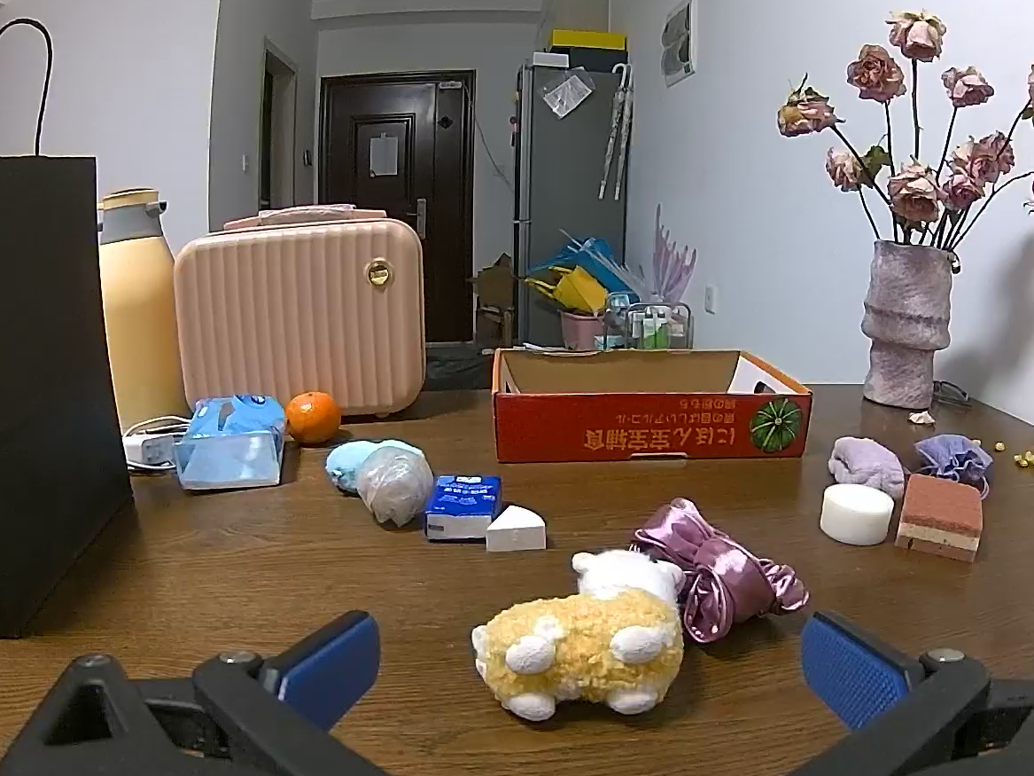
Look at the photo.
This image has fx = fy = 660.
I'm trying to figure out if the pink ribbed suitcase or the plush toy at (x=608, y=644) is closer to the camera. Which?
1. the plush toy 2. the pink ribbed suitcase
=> 1. the plush toy
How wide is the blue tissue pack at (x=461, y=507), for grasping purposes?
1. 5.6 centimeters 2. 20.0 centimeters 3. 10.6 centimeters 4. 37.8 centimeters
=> 1. 5.6 centimeters
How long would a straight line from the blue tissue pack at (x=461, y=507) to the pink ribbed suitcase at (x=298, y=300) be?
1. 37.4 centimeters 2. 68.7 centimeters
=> 1. 37.4 centimeters
